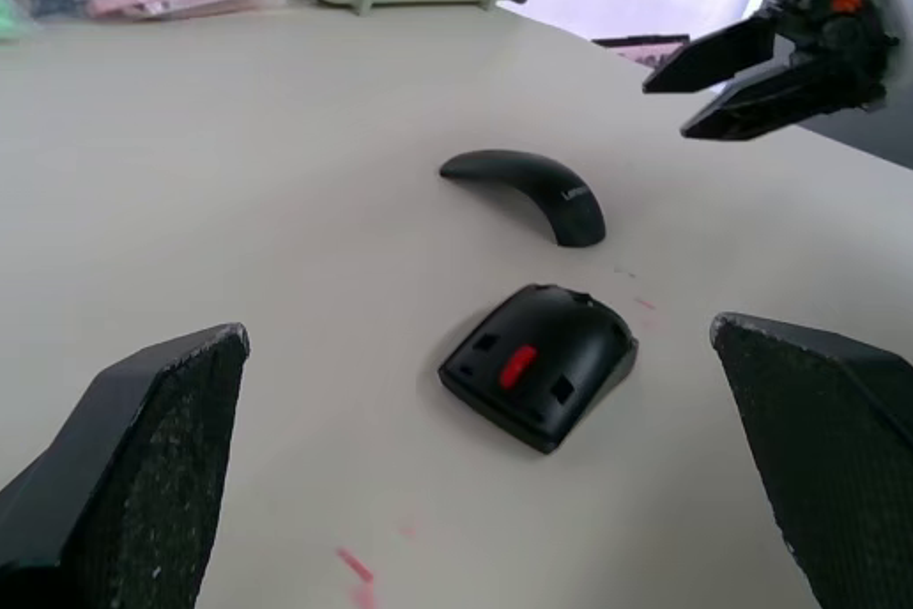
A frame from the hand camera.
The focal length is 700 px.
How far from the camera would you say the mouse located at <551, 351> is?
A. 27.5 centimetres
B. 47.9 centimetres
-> A
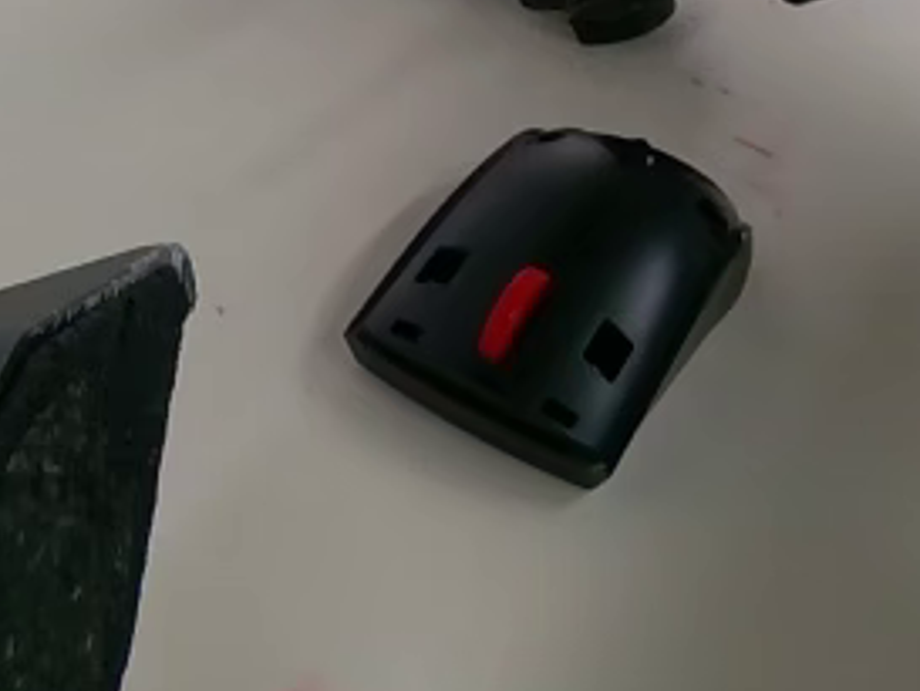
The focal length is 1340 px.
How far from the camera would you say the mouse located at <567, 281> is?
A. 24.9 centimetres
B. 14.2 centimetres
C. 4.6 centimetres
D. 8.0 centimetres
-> A
